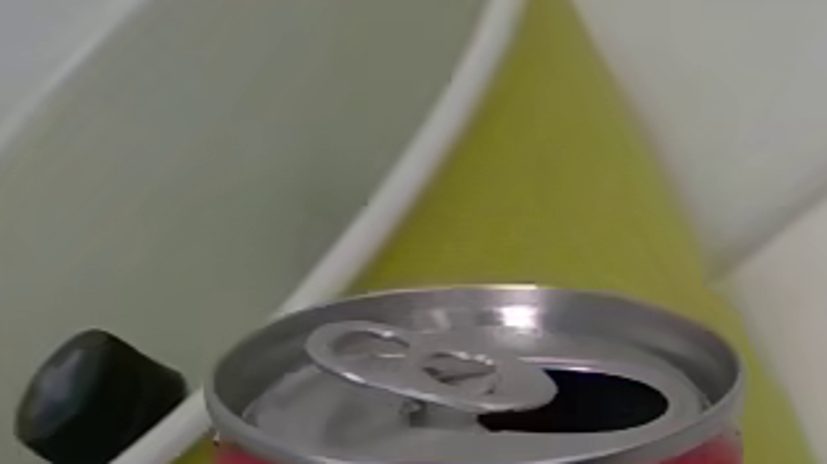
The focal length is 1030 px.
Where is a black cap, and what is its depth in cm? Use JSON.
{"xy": [87, 402], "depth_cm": 21.9}
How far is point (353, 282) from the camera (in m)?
0.15
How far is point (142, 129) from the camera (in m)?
0.32
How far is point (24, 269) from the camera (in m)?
0.31
